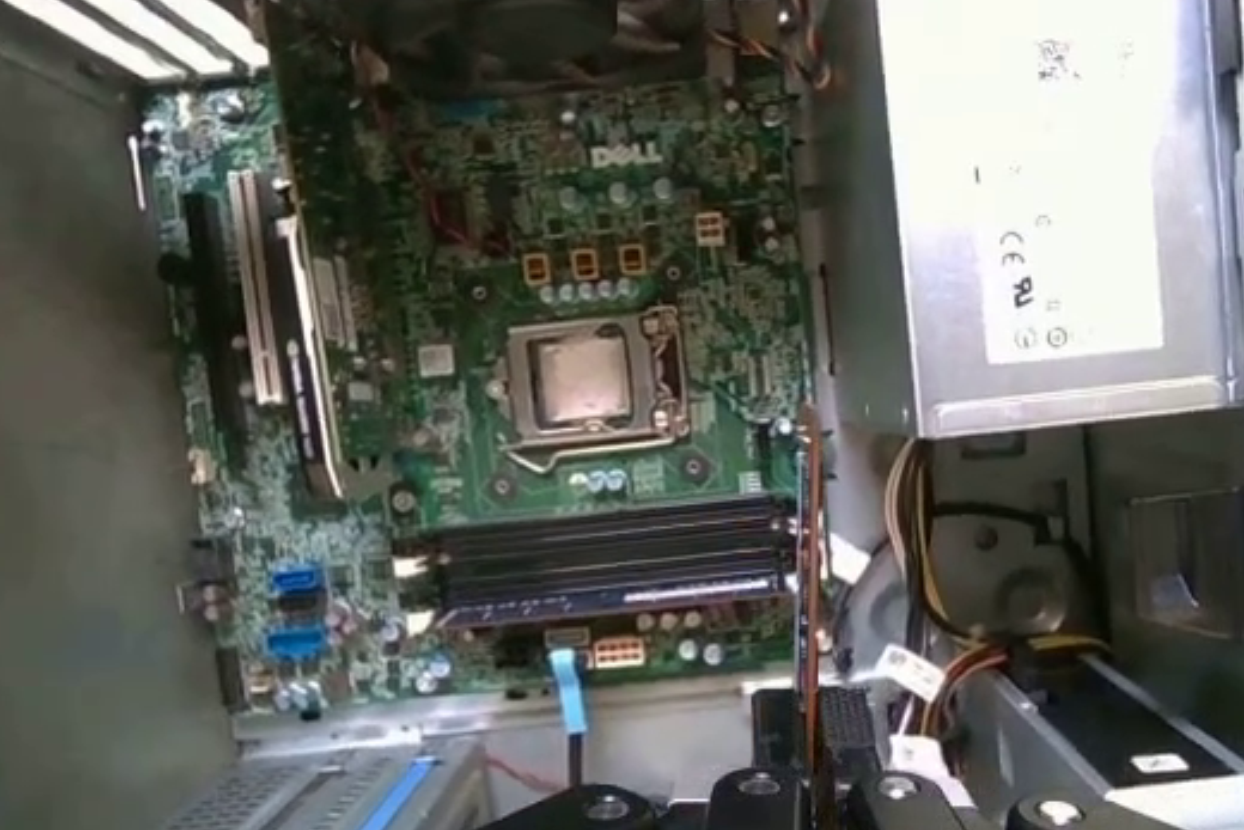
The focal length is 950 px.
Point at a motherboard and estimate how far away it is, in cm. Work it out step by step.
Location: (496, 350)
Opposite edges: (180, 373), (809, 318)
Span in pixels = √((809 − 180)² + (373 − 318)²) = 631 px
Real span ≈ 24.5 cm
Distance from the camera = focal length × real span / span in pixels = 950 × 24.5 / 631 = 36.9 cm
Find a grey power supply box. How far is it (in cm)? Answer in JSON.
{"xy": [1027, 194], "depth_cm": 22.3}
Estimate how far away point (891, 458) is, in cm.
37.9
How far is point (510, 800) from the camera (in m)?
0.395
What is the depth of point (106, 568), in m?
0.315
